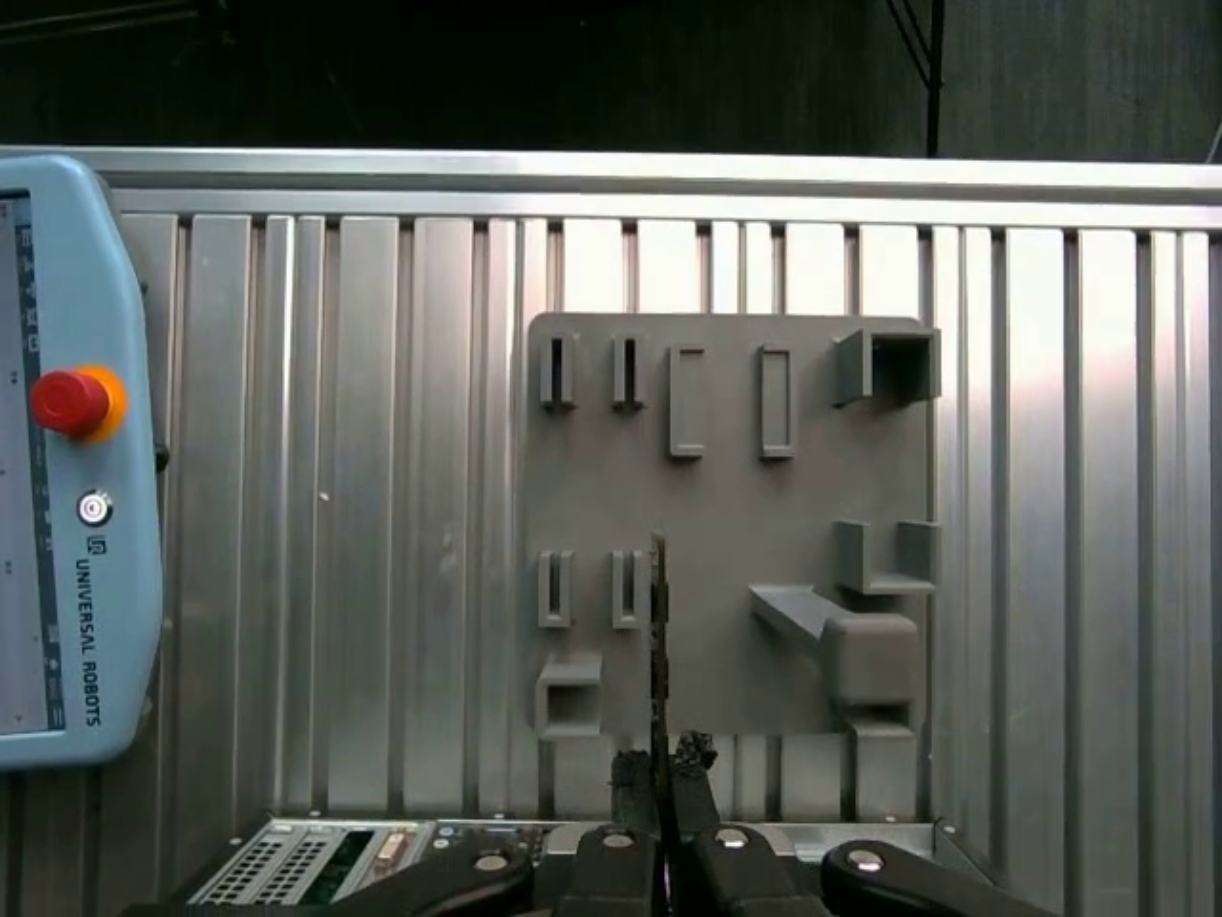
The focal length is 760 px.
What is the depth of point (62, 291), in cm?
35.5
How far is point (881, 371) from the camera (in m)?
0.394
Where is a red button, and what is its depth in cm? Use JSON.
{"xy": [69, 402], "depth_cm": 33.6}
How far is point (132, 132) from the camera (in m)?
1.217
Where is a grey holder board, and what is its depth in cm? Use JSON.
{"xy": [732, 453], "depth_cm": 39.1}
